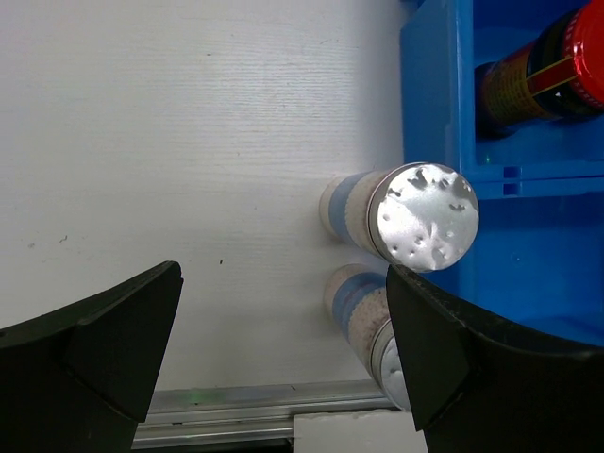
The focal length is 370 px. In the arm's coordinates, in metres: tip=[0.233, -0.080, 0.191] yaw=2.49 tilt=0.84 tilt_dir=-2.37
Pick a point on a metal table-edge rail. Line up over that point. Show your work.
Metal table-edge rail: at (246, 414)
Where the gripper would land: (258, 238)
Gap right in the picture ≈ -0.012 m
Gap up in the picture ≈ -0.169 m
Picture right, in the arm's axes = (cos(yaw), sin(yaw)) = (cos(2.49), sin(2.49)) = (-0.795, 0.606)
Picture up, in the arm's axes = (-sin(yaw), cos(yaw)) = (-0.606, -0.795)
Move = gap right · picture right + gap up · picture up = -0.012 · (-0.795, 0.606) + (-0.169) · (-0.606, -0.795) = (0.112, 0.127) m
Target = tip + move = (0.233, -0.080) + (0.112, 0.127) = (0.345, 0.047) m
Distance to move = √(0.112² + 0.127²) = 0.169 m
Lined up before the move (within 0.02 m)? 0.169 ≥ 0.02, so no
